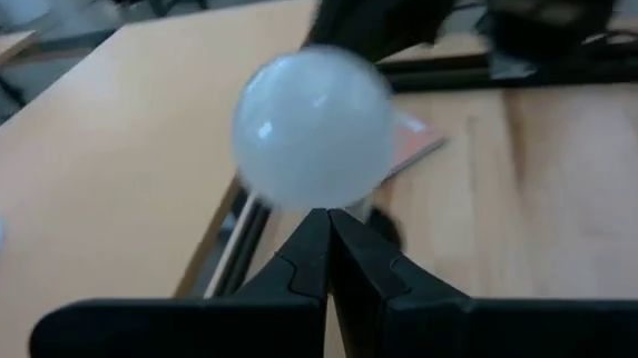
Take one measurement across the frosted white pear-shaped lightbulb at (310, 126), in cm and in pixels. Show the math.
Physical span ≈ 6.0 cm
Edge pixels: (232, 126), (392, 126)
Apparent span = 392 − 232 = 160 px
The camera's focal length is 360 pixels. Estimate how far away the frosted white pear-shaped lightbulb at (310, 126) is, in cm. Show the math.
Depth = focal length × physical span / apparent span = 360 × 6.0 / 160 = 13.5 cm
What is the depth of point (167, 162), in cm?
59.4
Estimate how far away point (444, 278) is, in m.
0.350
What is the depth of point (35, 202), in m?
0.609
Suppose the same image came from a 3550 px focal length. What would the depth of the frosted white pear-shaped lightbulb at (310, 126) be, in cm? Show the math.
Depth = focal length × physical span / apparent span = 3550 × 6.0 / 160 = 133.1 cm
